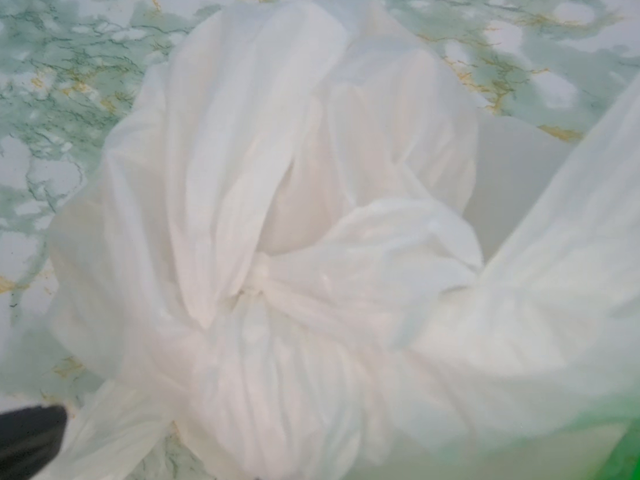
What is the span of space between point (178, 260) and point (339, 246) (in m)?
0.036

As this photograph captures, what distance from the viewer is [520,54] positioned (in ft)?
0.963

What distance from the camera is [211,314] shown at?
8.1 cm

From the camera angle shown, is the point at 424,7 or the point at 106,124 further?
the point at 424,7

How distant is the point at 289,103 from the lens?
9.8 cm

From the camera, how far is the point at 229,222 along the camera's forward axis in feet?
0.279

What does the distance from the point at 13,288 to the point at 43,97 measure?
0.148 m

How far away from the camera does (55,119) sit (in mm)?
278

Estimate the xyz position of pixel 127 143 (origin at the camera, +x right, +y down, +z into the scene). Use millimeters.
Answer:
(-54, -26, 103)

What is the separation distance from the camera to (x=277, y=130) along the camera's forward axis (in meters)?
0.095

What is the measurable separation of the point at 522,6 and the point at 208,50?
0.298 meters

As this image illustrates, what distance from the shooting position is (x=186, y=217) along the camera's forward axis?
8.6 cm

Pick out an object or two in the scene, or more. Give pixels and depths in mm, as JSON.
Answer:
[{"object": "knot", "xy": [258, 284], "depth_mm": 84}]

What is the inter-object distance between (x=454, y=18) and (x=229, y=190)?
0.967 ft

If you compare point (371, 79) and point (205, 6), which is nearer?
point (371, 79)

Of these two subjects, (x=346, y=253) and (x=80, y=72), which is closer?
(x=346, y=253)

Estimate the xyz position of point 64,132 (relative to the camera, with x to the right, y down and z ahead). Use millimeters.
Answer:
(-194, -76, 273)

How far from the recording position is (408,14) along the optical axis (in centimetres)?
31.0
